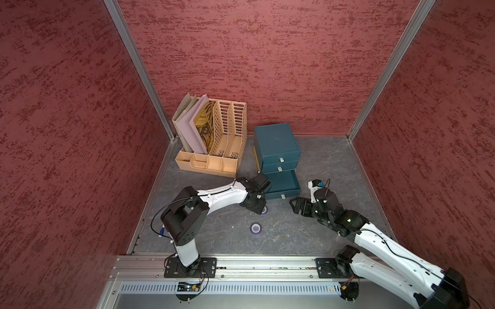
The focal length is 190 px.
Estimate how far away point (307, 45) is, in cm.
83.2
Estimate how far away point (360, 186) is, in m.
1.008
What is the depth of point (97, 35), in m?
0.670
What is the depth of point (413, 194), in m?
0.787
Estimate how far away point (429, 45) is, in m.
0.715
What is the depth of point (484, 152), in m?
0.548
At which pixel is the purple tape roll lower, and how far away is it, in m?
(255, 228), 0.857 m
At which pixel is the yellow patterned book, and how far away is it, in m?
(204, 122), 1.006 m
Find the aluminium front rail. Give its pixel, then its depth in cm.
(235, 275), 74.8 cm
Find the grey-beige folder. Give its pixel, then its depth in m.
(189, 101), 0.968 m
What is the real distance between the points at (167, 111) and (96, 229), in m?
0.699
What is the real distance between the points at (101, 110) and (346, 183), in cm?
115.8
